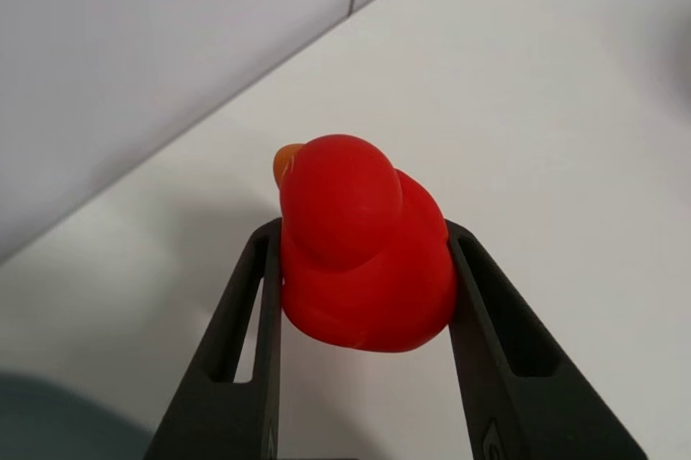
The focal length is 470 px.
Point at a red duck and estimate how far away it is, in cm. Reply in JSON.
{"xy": [365, 265], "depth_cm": 9.8}
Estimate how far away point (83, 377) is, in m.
0.141
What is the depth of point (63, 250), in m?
0.161
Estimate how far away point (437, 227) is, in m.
0.106
